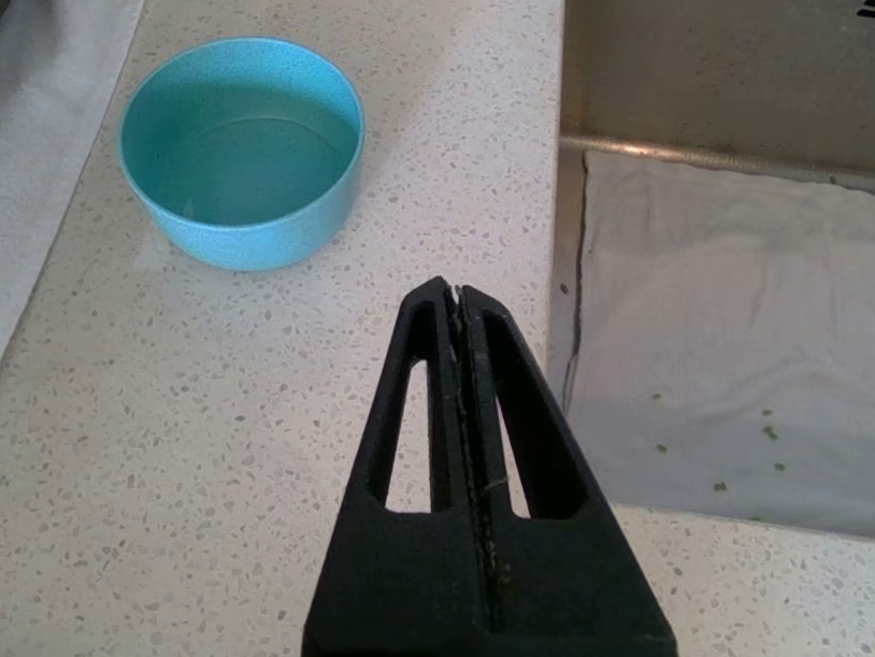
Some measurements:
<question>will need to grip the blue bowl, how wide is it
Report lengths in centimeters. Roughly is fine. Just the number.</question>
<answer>11</answer>
